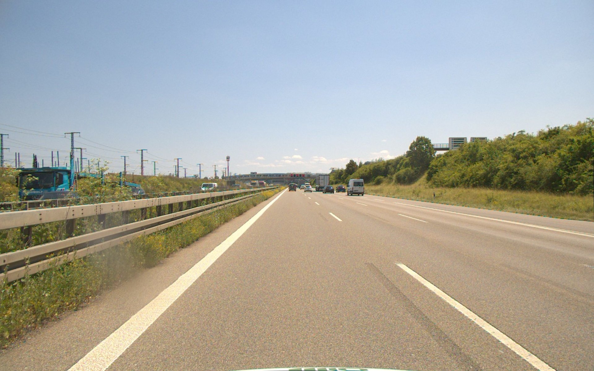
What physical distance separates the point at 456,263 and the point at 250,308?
208 inches

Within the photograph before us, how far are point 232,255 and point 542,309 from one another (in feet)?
20.9

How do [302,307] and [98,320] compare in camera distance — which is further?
[302,307]

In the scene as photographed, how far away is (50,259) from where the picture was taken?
639 cm

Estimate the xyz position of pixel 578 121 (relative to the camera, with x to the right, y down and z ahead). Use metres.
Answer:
(26.19, -5.49, 47.19)

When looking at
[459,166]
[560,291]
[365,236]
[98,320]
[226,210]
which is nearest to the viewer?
[98,320]

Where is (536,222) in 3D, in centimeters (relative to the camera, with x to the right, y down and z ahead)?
(1018, 165, 2169)

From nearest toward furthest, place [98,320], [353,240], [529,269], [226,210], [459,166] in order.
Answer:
[98,320], [529,269], [353,240], [226,210], [459,166]

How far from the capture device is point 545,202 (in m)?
34.6

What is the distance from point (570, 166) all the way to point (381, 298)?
1507 inches

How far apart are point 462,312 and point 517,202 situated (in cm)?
3497

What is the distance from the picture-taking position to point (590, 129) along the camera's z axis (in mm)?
39782

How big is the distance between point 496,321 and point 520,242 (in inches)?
353

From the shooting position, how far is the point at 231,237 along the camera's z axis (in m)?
14.5

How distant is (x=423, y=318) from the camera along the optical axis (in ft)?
18.9

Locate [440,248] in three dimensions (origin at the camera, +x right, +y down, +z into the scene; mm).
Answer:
(3421, 1554, 12347)

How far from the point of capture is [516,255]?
11.1 m

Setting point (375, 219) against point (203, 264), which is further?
point (375, 219)

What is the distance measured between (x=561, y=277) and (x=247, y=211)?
21.2 m

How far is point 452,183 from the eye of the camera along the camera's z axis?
62766 mm

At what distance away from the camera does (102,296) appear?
6.74m

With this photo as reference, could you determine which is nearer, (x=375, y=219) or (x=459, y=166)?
(x=375, y=219)

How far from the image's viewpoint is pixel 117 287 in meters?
7.34
